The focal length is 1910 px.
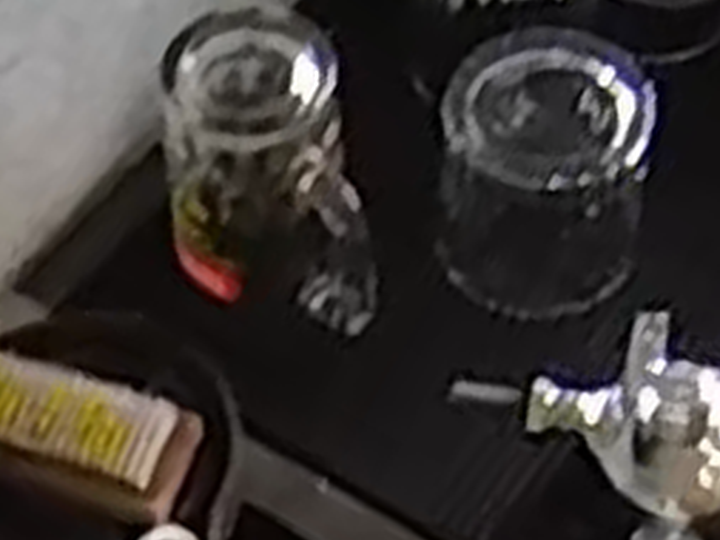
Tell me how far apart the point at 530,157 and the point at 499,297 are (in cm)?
8.6

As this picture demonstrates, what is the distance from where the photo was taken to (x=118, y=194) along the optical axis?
891 mm

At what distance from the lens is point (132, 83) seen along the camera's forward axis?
2.765ft

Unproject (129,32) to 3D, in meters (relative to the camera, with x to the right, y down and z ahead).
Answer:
(-0.100, -0.103, 0.827)

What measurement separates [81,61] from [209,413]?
164 millimetres

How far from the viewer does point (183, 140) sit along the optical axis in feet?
2.378

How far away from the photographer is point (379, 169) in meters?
0.897

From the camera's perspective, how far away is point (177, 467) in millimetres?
727

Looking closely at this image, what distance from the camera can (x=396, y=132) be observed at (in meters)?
0.904

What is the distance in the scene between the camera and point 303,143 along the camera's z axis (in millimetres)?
746

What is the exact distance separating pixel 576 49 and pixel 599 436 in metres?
0.162

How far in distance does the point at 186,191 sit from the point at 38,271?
0.159 metres

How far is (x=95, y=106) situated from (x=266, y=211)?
4.53 inches

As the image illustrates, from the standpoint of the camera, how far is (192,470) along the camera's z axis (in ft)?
2.417

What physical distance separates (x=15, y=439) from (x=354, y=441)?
0.241 m

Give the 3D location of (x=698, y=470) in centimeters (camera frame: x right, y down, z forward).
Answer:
(12.9, 7.7, 73.7)

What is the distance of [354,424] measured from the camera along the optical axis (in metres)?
0.926

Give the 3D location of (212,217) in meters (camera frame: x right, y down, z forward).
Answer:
(-0.059, -0.021, 0.758)
